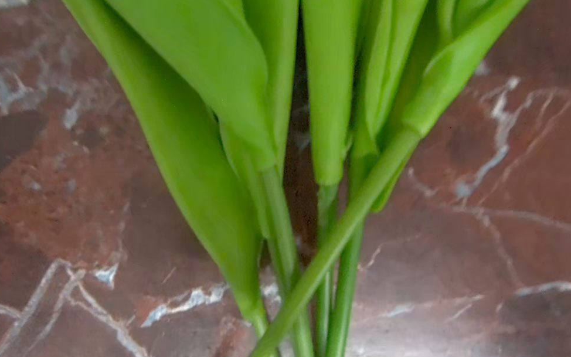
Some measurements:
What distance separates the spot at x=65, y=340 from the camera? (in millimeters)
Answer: 125 millimeters.
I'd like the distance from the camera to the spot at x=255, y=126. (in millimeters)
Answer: 93 millimeters.
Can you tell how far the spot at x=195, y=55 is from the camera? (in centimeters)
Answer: 8.2 centimeters.
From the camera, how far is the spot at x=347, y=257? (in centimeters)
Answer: 11.3 centimeters.
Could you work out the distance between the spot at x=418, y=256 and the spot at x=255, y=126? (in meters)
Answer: 0.067 meters.
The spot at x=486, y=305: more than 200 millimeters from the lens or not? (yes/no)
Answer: No.
